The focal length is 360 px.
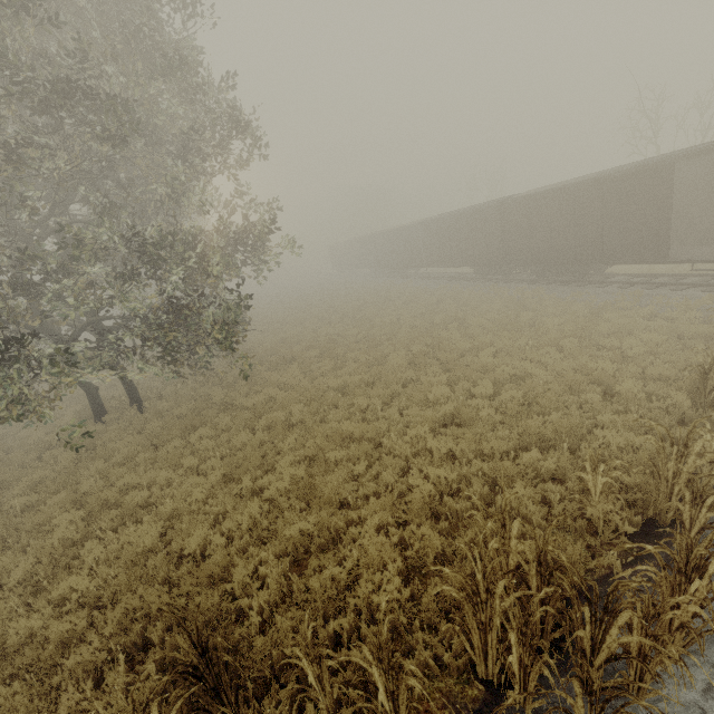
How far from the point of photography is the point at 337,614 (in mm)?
4871

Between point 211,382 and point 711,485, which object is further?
point 211,382

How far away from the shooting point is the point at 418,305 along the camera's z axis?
22.3 metres

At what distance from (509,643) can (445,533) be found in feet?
7.72

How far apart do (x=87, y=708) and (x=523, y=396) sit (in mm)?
9589

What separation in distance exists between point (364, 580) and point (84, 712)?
11.6 feet

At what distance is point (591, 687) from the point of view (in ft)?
9.41

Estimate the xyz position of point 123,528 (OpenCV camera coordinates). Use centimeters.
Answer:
(-497, 364, 759)

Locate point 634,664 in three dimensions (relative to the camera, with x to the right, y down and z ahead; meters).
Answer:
(2.73, 3.02, 3.51)

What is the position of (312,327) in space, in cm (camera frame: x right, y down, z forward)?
(-282, -189, 2284)

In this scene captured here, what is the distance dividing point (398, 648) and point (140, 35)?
1583cm

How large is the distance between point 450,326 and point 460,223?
1116 cm

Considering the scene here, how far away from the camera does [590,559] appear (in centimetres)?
504

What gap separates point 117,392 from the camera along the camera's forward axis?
17.2 m

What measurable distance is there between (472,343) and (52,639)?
41.4 ft

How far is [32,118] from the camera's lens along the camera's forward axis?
39.0 feet

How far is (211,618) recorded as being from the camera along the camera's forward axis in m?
5.09

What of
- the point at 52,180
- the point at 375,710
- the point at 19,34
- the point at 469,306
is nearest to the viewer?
the point at 375,710

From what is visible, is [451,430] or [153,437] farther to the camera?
[153,437]

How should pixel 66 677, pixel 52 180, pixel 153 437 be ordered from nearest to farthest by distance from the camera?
pixel 66 677 → pixel 52 180 → pixel 153 437

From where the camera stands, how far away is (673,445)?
16.3ft

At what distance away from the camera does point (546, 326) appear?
1327 centimetres

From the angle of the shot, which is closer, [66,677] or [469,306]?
[66,677]
